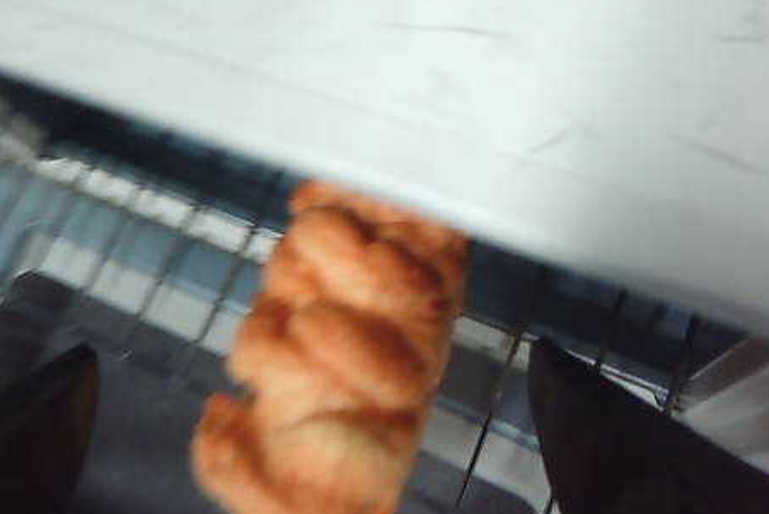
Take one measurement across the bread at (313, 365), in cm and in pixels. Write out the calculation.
Actual size ≈ 5.1 cm
Edge pixels: (238, 337), (426, 407)
Apparent size = √((426 - 238)² + (407 - 337)²) = 201 px
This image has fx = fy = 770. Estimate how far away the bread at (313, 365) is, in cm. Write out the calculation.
Distance = focal length · actual size / apparent size = 770 · 5.1 / 201 = 19.5 cm
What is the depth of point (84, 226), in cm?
35.5
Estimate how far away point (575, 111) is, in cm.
11.4
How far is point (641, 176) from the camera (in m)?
0.108
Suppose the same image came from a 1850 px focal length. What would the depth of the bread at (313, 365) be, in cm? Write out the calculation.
Distance = focal length · actual size / apparent size = 1850 · 5.1 / 201 = 46.9 cm
